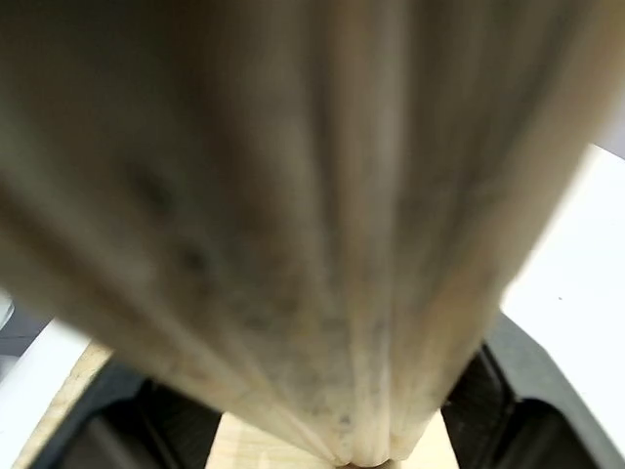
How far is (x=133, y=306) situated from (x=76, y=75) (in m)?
0.044

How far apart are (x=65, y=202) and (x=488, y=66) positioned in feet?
0.277

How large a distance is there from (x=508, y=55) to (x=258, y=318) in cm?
6.9

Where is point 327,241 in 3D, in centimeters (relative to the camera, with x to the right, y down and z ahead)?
(0.0, -0.1, 6.0)

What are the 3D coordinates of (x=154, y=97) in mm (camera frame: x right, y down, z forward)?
(-31, -27, 53)

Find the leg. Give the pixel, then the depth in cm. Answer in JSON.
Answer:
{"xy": [312, 225], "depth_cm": 5.9}

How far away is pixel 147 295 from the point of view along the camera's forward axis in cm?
6.2

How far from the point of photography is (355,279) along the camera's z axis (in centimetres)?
6.1

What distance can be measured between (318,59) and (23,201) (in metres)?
0.065

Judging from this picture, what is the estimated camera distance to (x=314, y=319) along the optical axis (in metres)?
0.063

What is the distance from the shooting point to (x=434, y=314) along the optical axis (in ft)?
0.202

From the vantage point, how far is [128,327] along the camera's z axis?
6.3 cm

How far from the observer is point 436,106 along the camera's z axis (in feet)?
0.178

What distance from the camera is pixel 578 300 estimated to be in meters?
0.254

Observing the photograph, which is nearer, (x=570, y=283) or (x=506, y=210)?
(x=506, y=210)

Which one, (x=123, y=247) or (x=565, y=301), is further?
(x=565, y=301)

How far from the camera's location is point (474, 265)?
6.1 centimetres
